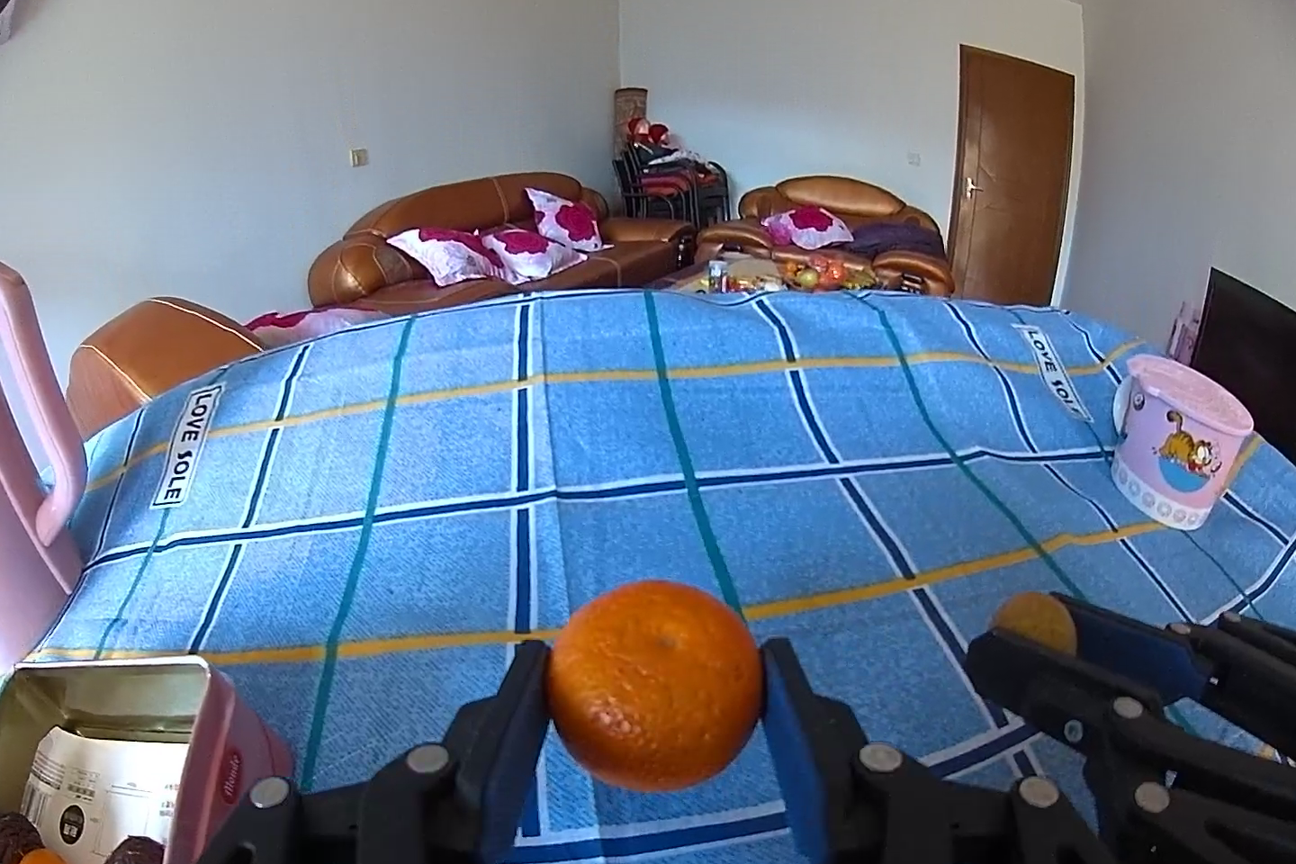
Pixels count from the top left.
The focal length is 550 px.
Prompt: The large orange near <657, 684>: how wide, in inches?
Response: about 1.7 in

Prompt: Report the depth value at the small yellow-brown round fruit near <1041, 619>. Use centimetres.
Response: about 11.4 cm

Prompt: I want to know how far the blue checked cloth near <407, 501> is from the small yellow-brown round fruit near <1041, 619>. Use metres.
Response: about 0.255 m

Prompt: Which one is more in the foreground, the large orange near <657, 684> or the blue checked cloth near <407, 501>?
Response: the large orange

